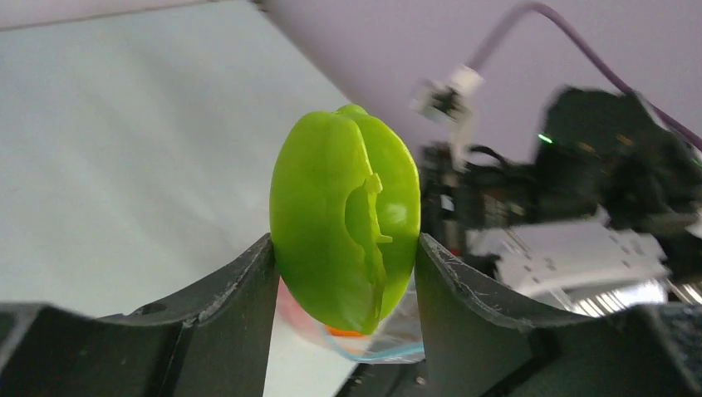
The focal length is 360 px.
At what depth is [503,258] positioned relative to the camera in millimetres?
518

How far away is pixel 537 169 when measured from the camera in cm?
29.1

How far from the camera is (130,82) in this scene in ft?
1.88

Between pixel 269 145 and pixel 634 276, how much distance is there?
568 mm

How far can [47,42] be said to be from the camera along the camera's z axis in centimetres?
54.4

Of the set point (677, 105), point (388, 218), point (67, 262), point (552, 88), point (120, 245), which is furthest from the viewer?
point (552, 88)

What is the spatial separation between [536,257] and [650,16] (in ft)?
1.28

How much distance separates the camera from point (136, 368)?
0.05 m

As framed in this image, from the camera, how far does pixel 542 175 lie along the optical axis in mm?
287

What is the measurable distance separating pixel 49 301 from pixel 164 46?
462 mm

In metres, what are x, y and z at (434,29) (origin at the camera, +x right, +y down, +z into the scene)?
(0.167, -0.335, 0.704)

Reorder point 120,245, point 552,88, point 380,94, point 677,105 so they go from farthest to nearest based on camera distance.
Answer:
point 380,94 > point 552,88 > point 677,105 > point 120,245

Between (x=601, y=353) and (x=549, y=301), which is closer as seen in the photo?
(x=601, y=353)

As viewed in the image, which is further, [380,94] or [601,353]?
[380,94]

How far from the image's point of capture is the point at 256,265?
0.350ft

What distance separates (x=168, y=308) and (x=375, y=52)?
81.3cm

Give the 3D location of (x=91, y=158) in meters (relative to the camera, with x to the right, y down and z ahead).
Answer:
(-0.353, -0.055, 0.485)

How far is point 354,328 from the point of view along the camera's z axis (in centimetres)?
13.7

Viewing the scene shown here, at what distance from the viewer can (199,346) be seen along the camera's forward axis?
0.210 feet

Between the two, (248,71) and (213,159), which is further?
(248,71)

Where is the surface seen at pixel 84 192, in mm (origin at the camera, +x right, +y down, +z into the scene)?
(-343, -8, 459)

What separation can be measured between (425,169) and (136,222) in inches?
15.11

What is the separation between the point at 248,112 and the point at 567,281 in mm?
574
